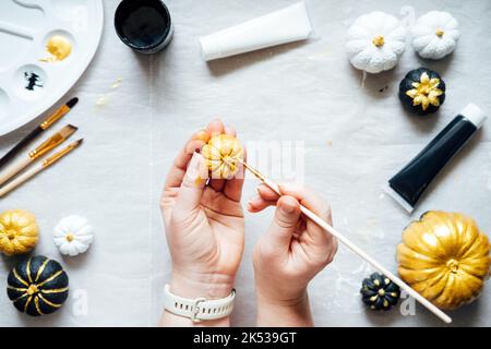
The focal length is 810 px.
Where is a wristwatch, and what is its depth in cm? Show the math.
Pixel: (199, 307)
Endpoints: (164, 303), (232, 309)
Apparent span = √((232 - 164)² + (309 - 303)²) = 68 px
Real span ≈ 6.8 cm
Distance = focal length × real span / apparent span = 810 × 6.8 / 68 = 81.0 cm
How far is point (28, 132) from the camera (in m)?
0.866
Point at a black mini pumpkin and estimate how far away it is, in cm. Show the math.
Pixel: (37, 286)
Endpoints: (7, 291), (68, 280)
Apparent span = √((68 - 7)² + (291 - 280)²) = 62 px
Real span ≈ 6.3 cm
Distance = focal length × real span / apparent span = 810 × 6.3 / 62 = 82.3 cm
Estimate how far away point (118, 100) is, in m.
0.866
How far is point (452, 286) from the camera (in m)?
0.804
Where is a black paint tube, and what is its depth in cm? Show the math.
Pixel: (434, 157)
Endpoints: (395, 200), (479, 108)
Apparent span = √((479 - 395)² + (200 - 108)²) = 125 px
Real span ≈ 13.0 cm
Distance = focal length × real span / apparent span = 810 × 13.0 / 125 = 84.2 cm
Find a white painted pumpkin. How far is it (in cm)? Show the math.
Pixel: (375, 41)
Endpoints: (357, 68), (394, 16)
Apparent span = √((394 - 357)² + (68 - 16)²) = 64 px
Real span ≈ 6.5 cm
Distance = focal length × real span / apparent span = 810 × 6.5 / 64 = 82.3 cm
